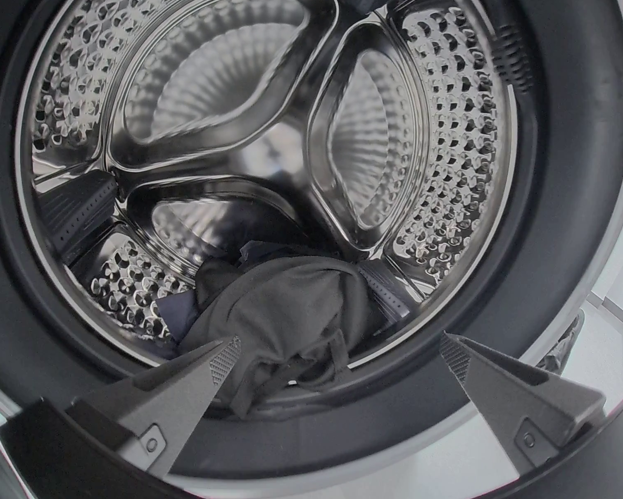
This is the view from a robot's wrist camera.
<question>distance from camera to the spot at pixel <170, 133> in millimetres? Leave out the unit.</question>
<answer>230</answer>
<question>Which of the spot at pixel <298, 144> and the spot at pixel <298, 300> is at the greater distance from the camera?</question>
<answer>spot at pixel <298, 144></answer>
<question>So how far away from us is the spot at pixel <279, 52> in this picture in millimetres? Leave out the unit.</question>
<answer>197</answer>
<question>Is the gap between the camera and the spot at pixel <528, 294> smaller than 50 millimetres?</question>
<answer>no</answer>
<question>Taking 300 millimetres as the threshold, is the spot at pixel <262, 419> beyond it from the camera?</question>
<answer>no</answer>
